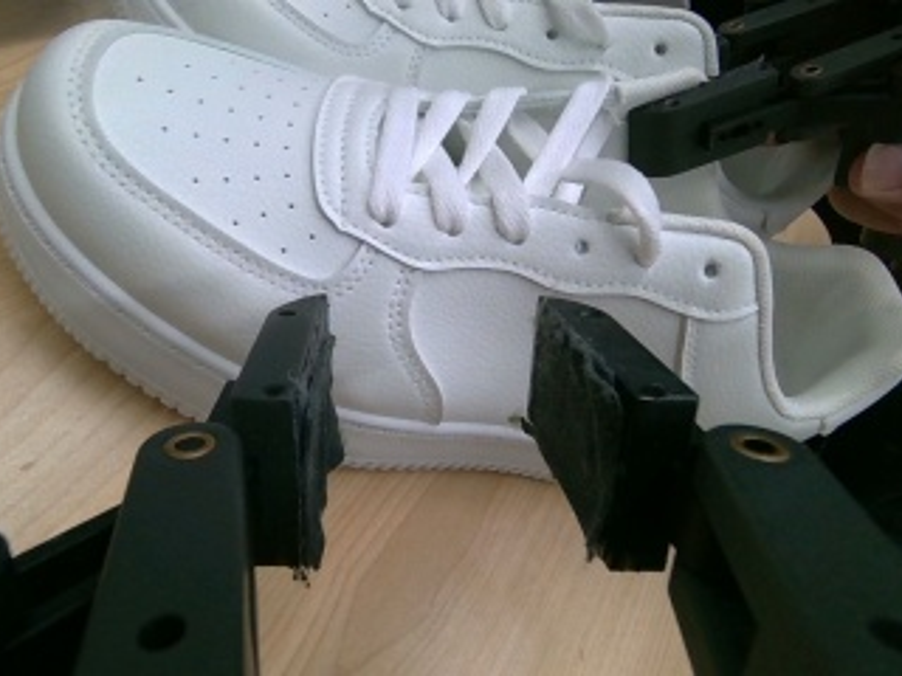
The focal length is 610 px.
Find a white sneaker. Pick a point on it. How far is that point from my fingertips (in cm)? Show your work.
Where the fingertips would meet: at (426, 349), depth ~ 11.2 cm
White sneaker: at (224, 184), depth ~ 14.4 cm
Ahead = object depth - fingertip depth = 14.4 - 11.2 = 3.2 cm
Right of the fingertips ~ -4.5 cm
Down from the fingertips ~ -3.8 cm
Total distance = sqrt(ahead**2 + right**2 + down**2) = sqrt(3.2**2 + (-4.5)**2 + (-3.8)**2) = 6.7 cm
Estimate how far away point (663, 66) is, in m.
0.184
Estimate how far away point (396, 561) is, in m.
0.183
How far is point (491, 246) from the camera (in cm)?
14.8
